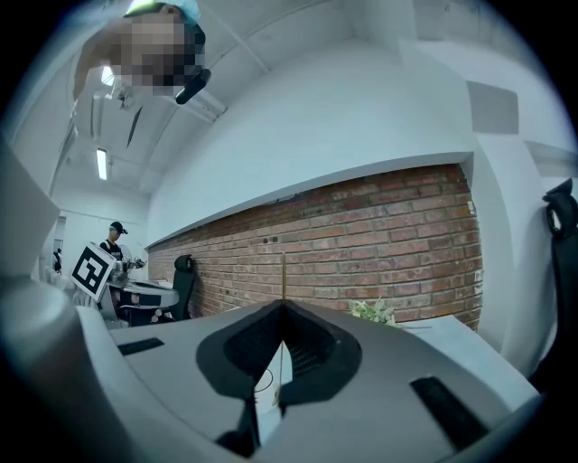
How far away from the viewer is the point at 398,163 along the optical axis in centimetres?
43.2

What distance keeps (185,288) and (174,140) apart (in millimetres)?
2434

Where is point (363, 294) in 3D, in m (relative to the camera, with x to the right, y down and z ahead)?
(0.335, 0.272, 0.530)

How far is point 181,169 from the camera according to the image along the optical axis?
1.584 m

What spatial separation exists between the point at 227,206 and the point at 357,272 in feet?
2.762

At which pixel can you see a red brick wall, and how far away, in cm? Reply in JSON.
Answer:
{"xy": [387, 236], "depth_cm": 51.7}

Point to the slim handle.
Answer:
(284, 278)

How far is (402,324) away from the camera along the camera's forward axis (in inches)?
16.10

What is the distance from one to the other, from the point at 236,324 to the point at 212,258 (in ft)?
3.934

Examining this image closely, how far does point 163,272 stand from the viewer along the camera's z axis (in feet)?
6.046

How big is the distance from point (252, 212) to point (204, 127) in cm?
168.6

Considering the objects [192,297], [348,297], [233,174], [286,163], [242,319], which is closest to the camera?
[242,319]

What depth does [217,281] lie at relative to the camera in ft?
3.340

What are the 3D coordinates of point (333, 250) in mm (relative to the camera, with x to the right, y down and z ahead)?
(218, 81, 627)

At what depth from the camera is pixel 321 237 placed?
66.4 centimetres

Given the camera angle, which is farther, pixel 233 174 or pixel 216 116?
pixel 216 116

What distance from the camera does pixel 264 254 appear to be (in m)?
0.819

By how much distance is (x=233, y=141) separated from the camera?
3.154ft

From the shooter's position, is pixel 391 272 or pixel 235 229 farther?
pixel 235 229
